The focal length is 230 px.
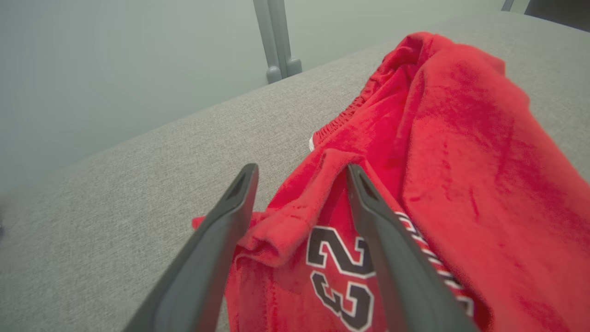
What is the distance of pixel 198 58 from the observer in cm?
48.7

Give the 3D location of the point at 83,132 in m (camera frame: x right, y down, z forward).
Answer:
(-0.455, -0.056, 0.472)

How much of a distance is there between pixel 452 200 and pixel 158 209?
19.7cm

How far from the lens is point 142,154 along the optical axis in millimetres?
236

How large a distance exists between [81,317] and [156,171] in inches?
4.64

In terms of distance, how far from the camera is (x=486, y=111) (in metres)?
0.10

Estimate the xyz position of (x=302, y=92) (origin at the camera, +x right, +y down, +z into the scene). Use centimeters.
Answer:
(1.0, -8.0, 27.4)

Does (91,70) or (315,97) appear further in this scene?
(91,70)

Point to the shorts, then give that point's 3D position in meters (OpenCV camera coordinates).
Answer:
[461, 139], at (0.074, -0.009, 0.098)

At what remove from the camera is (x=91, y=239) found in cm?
17.0

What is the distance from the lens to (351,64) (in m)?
0.31

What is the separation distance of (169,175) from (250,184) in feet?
0.48

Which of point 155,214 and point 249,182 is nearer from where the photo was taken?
point 249,182

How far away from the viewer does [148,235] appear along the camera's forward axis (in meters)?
0.17

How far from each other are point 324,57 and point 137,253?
2.077 ft

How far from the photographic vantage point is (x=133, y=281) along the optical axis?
0.14m

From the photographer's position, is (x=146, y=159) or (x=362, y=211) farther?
(x=146, y=159)

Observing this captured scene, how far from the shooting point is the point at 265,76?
588 millimetres
